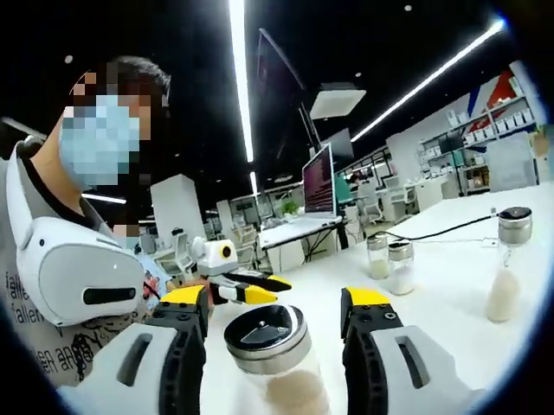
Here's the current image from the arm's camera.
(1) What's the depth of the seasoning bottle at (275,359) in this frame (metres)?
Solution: The depth is 0.074 m.
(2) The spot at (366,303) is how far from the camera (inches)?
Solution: 3.0 in, roughly.
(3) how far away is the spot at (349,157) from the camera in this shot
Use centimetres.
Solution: 170.7 cm, roughly.
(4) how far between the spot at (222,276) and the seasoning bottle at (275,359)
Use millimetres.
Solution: About 258 mm.
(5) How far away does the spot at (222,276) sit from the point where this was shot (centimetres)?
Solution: I'd say 30.9 cm.
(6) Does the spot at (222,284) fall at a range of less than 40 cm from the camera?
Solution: Yes
